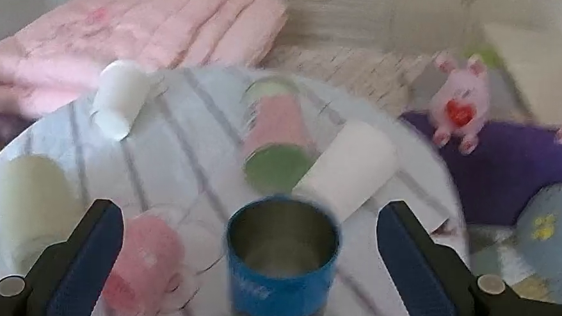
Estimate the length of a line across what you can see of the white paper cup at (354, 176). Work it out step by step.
True size ≈ 6.0 cm
Edges: (323, 151), (374, 193)
Size in pixels = √((374 − 323)² + (193 − 151)²) = 66 px
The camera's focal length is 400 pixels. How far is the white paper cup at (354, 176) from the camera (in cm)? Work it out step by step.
Depth = focal length × true size / size in pixels = 400 × 6.0 / 66 = 36.4 cm
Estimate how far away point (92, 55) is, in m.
1.076
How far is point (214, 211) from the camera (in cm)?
36.7
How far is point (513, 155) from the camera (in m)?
0.616
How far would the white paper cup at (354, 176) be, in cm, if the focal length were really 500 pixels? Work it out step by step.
Depth = focal length × true size / size in pixels = 500 × 6.0 / 66 = 45.5 cm
